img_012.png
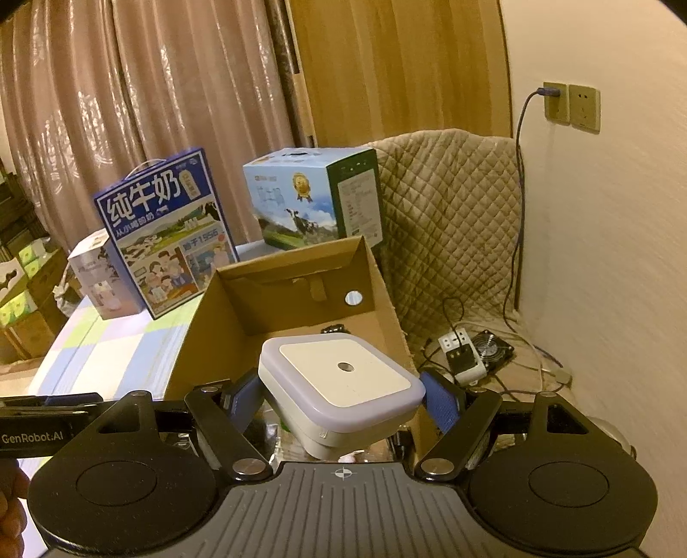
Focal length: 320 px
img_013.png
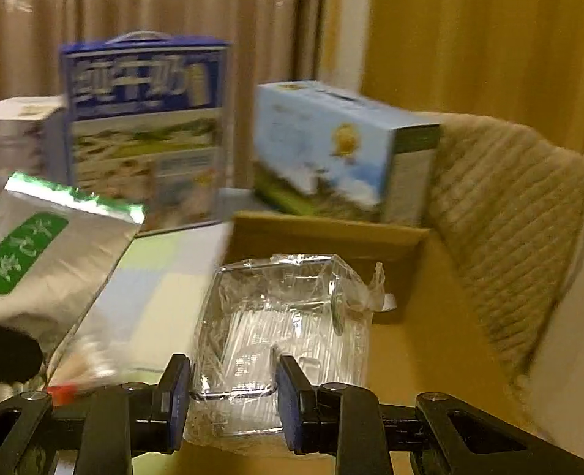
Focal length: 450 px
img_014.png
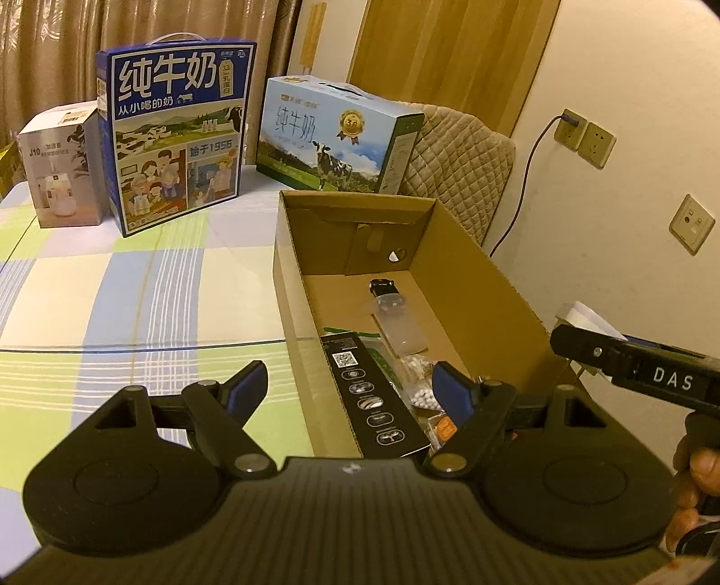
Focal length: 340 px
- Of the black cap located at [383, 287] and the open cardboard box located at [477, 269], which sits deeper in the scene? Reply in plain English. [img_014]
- The black cap is further.
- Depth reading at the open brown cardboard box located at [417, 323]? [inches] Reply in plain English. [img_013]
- Close to 19.0 in.
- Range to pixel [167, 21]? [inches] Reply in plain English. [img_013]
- Roughly 55.9 in.
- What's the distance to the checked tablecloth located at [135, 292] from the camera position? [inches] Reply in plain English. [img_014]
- Looks like 14.2 in.
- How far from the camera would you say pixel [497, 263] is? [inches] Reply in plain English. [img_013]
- Estimated at 32.2 in.
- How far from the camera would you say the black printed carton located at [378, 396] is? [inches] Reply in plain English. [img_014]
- 8.3 in from the camera.
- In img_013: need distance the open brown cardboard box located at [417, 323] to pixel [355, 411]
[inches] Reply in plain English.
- My estimate is 16.5 in.
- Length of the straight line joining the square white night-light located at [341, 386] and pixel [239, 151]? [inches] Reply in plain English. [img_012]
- Just about 59.2 in.
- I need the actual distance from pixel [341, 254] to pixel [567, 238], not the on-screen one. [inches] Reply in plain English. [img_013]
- It comes to 23.5 in.
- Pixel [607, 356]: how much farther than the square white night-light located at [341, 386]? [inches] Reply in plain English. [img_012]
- My estimate is 15.0 in.
